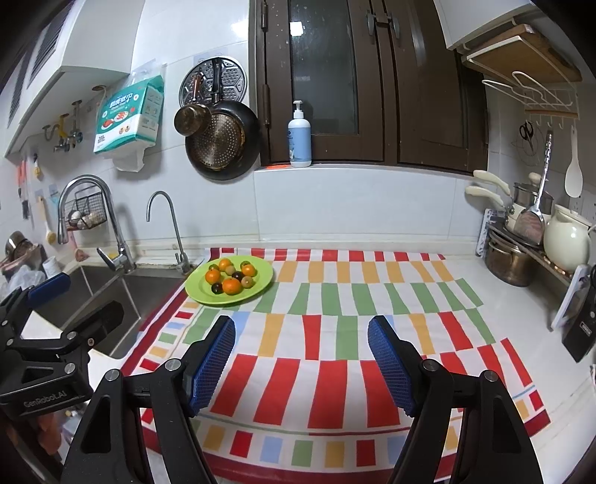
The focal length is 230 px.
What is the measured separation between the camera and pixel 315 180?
58.5 cm

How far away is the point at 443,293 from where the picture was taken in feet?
1.503

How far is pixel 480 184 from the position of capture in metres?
0.525

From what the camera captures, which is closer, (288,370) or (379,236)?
(288,370)

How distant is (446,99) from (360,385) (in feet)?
2.616

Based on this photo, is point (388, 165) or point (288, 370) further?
point (388, 165)

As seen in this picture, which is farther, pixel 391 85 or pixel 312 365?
pixel 391 85

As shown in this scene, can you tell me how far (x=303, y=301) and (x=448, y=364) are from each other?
309mm

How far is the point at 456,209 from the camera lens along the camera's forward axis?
0.578 meters

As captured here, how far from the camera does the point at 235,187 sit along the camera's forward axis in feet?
1.995

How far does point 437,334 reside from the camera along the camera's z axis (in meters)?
0.348

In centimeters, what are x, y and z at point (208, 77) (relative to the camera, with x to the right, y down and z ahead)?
(-26.1, -49.7, 45.5)

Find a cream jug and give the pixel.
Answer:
(566, 238)

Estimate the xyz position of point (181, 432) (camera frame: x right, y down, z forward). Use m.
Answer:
(-0.035, 0.051, 0.044)

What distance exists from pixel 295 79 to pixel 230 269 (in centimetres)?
57.7

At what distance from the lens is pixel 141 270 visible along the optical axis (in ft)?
2.135

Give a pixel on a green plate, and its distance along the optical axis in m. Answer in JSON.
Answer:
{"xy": [261, 287], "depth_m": 0.493}

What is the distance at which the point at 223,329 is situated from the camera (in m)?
0.101

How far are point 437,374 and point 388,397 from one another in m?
0.254
